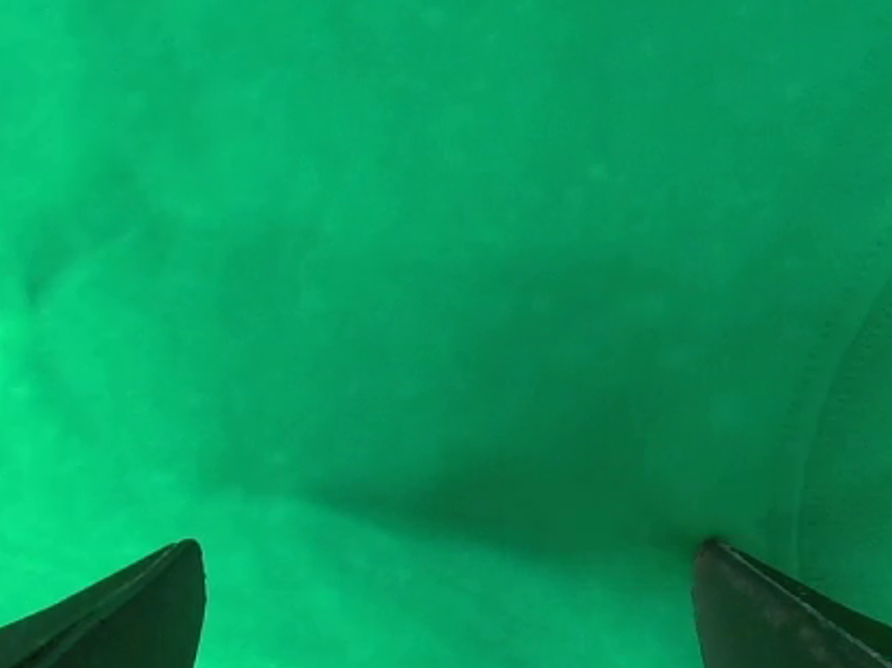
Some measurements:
<question>How far would the fingers have to move in a straight line to touch the green t-shirt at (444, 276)?
A: 0.050 metres
B: 0.103 metres</question>
<answer>A</answer>
